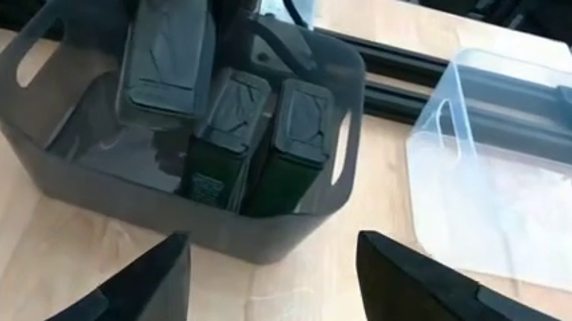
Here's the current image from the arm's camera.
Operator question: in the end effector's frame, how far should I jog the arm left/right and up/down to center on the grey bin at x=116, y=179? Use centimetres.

left: 7.0 / down: 2.6

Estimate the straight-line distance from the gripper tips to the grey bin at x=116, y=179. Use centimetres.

13.8

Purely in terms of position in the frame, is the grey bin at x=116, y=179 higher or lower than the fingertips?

higher

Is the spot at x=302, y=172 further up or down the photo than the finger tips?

up

